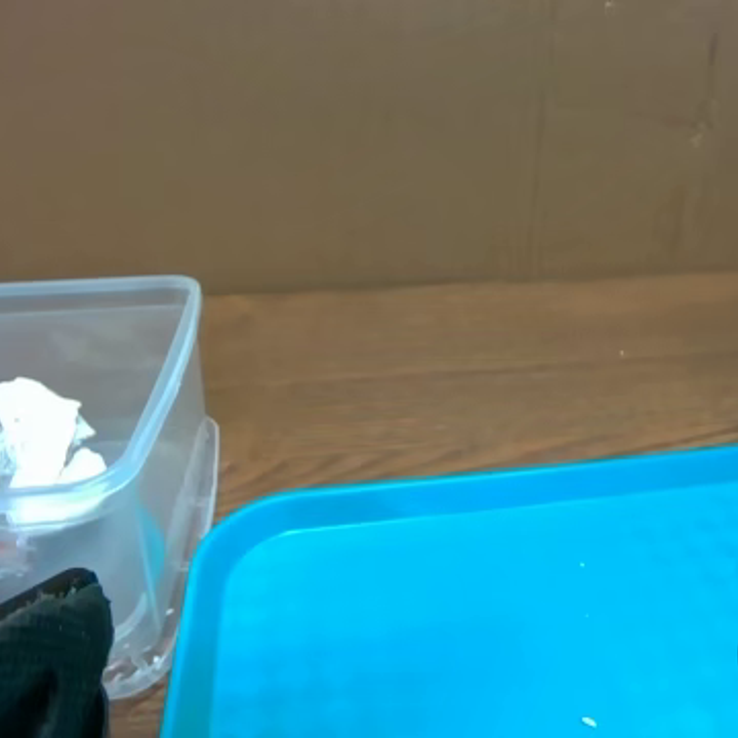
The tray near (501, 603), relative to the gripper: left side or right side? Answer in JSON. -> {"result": "right"}
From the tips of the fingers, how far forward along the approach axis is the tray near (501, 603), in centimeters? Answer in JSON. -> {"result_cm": 15.3}
